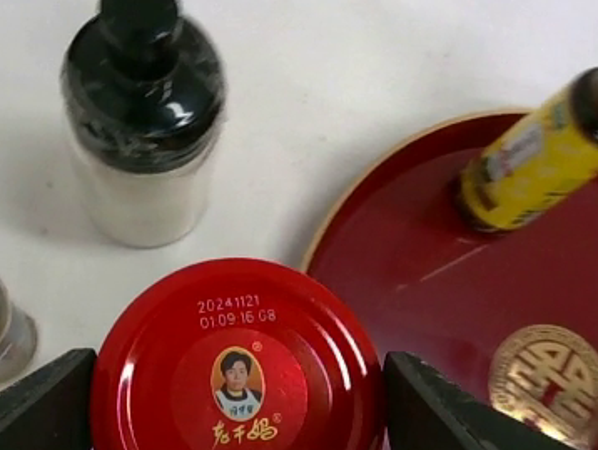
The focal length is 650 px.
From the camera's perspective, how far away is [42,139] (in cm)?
32.9

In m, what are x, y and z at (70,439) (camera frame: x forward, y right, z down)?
(0.128, -0.047, 0.044)

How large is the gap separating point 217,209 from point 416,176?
0.11 metres

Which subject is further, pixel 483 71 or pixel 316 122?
pixel 483 71

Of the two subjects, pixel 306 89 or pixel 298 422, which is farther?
pixel 306 89

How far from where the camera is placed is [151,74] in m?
0.21

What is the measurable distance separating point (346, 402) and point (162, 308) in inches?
1.69

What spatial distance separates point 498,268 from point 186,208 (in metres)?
0.18

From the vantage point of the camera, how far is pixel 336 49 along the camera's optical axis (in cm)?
38.7

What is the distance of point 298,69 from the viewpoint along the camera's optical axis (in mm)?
377

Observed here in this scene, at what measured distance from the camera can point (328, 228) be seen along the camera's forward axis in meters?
0.32

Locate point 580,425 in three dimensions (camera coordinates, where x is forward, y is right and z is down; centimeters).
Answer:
(34.0, 14.8, 10.5)

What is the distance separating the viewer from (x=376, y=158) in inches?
14.54

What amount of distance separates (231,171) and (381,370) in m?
0.22

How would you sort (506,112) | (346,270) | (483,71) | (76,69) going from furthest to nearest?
(483,71) > (506,112) > (346,270) > (76,69)

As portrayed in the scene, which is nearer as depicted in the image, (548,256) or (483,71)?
(548,256)

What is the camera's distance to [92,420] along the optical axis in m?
0.13

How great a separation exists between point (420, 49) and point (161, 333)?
1.027 feet

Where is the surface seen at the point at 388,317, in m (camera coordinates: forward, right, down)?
(0.336, 0.046, 0.048)

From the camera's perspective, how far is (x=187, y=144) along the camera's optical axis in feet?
0.78

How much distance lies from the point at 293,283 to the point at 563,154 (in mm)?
190

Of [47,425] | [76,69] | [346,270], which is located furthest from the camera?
[346,270]

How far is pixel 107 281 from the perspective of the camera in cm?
31.3
